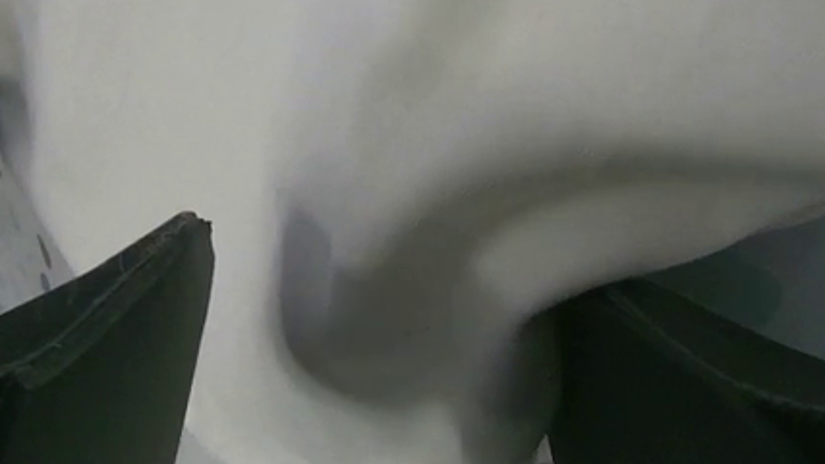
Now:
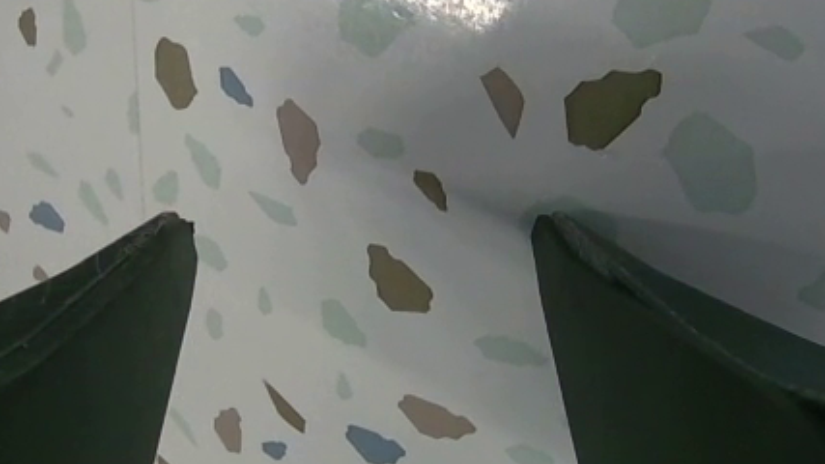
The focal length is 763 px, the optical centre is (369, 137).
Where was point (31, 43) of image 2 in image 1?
hidden
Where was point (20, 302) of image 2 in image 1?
on the gripper
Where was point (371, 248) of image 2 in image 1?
hidden
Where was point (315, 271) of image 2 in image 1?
hidden
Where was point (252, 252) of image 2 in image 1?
hidden
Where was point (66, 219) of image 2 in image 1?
hidden
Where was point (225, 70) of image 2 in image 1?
hidden
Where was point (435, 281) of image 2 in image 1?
hidden
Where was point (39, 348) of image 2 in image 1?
on the gripper
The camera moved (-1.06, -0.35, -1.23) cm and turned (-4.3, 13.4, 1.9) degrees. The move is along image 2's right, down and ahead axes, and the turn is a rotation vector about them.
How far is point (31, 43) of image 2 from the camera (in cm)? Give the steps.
Match in image 1: hidden, so can't triangulate
Depth ~ 22.5 cm
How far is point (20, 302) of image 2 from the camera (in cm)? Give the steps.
Match in image 1: it moves with the camera, so can't triangulate
Depth ~ 9.7 cm
